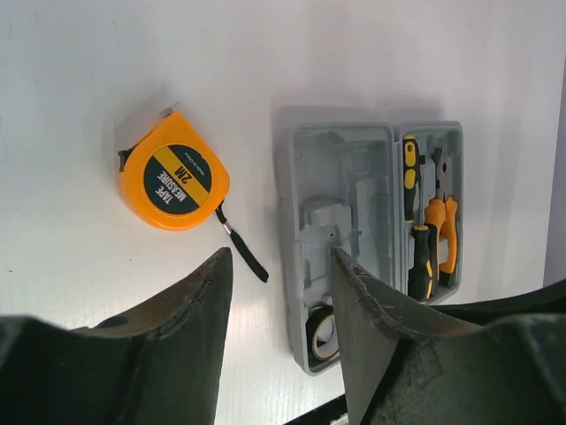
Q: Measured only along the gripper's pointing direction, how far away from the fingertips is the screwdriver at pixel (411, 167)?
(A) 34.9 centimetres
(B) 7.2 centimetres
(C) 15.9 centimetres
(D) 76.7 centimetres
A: C
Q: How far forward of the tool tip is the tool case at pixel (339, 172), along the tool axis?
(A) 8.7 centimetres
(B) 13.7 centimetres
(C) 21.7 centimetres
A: B
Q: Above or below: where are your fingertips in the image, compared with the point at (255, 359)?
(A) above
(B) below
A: A
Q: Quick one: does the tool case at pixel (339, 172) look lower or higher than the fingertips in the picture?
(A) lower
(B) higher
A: B
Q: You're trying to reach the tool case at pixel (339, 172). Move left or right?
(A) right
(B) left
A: A
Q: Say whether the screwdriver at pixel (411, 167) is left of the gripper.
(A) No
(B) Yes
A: A
